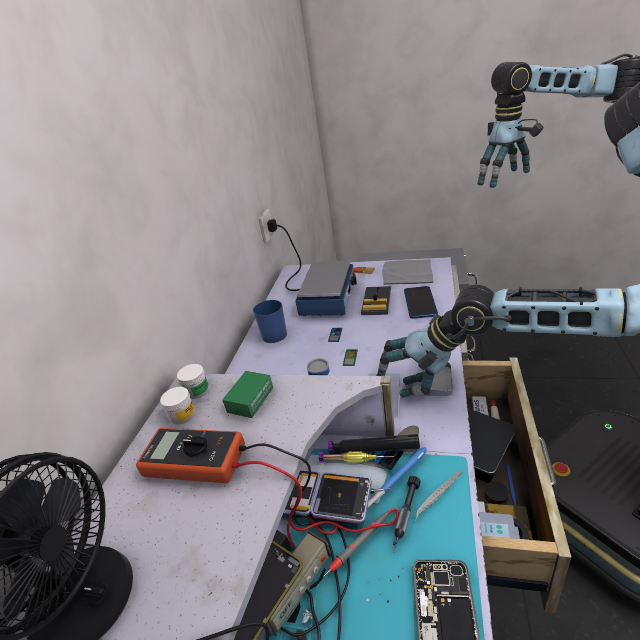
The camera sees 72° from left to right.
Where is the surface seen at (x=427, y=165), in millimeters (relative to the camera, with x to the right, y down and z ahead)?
(500, -719, 2051)

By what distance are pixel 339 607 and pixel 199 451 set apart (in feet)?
0.901

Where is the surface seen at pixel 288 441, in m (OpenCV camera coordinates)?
(-0.047, 0.182, 0.661)

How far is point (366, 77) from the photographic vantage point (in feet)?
6.222

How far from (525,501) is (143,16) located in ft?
3.624

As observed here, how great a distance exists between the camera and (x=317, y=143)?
6.694 ft

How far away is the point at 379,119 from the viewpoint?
77.94 inches

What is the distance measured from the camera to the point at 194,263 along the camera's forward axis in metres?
0.947

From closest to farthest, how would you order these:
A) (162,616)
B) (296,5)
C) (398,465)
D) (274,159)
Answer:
(162,616)
(398,465)
(274,159)
(296,5)

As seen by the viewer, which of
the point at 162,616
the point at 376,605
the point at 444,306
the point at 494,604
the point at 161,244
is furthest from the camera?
the point at 494,604

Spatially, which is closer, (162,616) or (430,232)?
(162,616)

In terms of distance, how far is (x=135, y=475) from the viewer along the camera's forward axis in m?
0.650

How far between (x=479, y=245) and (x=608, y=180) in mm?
594

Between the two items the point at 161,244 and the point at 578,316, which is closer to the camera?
the point at 578,316

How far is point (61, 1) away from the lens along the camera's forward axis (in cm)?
61.2

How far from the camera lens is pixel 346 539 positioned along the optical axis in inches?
25.61

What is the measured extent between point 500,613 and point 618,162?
1.814 metres

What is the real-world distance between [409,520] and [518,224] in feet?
6.044

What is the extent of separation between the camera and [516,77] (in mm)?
988

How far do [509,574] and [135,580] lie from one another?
0.531 metres

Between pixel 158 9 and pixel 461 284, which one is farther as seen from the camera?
pixel 461 284

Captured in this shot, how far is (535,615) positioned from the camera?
3.898ft

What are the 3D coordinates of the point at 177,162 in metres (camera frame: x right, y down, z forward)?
(-0.288, -0.318, 0.890)
